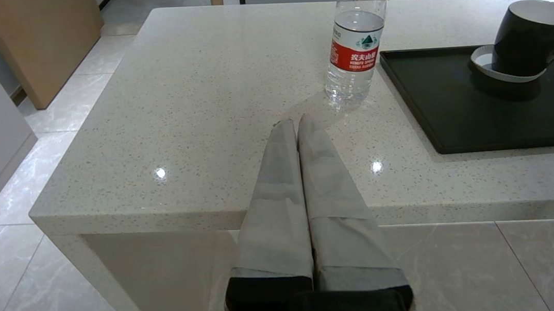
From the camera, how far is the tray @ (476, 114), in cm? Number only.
46.8
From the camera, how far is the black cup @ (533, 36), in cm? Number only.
46.3
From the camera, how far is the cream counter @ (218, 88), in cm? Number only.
52.8
